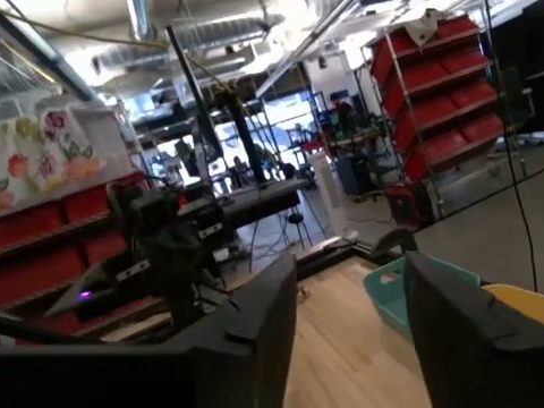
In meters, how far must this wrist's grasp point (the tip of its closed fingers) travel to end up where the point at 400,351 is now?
0.379

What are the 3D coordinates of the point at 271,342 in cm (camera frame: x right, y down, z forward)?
(0.0, 2.8, 7.4)

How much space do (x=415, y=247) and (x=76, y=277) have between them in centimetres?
226.3

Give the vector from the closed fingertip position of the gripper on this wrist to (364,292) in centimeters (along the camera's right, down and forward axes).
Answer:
(13.2, 12.8, 49.3)

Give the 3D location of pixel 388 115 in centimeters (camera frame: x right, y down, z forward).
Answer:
(111.3, -85.0, 344.4)

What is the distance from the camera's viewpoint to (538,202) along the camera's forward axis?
269.4 cm

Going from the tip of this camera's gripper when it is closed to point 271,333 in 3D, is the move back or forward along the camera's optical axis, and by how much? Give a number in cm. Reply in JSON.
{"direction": "back", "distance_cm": 3.4}

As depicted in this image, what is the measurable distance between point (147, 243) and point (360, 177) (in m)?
4.281

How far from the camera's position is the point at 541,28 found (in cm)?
266.2

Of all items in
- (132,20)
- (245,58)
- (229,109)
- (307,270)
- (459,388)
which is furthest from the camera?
(245,58)

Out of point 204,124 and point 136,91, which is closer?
point 204,124

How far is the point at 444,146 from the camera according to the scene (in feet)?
10.823

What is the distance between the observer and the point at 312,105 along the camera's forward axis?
4732mm

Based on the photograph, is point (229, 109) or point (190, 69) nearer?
point (190, 69)

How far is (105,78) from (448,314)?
4751 millimetres

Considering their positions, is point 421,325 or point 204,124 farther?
point 204,124

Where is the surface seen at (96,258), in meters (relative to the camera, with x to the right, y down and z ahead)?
(-1.087, 0.345, 2.426)

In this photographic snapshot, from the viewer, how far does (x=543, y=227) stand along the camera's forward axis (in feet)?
7.573

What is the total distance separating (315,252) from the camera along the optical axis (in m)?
0.825

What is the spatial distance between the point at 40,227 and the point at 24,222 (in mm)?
83

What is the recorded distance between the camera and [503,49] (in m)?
3.238

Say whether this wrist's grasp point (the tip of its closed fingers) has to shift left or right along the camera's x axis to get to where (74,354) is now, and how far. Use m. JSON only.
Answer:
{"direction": "left", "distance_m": 0.042}

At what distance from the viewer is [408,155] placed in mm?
3394

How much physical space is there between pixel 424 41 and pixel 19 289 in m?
3.493

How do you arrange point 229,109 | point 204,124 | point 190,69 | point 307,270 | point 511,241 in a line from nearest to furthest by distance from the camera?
point 307,270, point 190,69, point 204,124, point 229,109, point 511,241

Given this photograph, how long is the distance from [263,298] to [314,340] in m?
0.481

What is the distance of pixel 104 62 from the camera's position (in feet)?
13.616
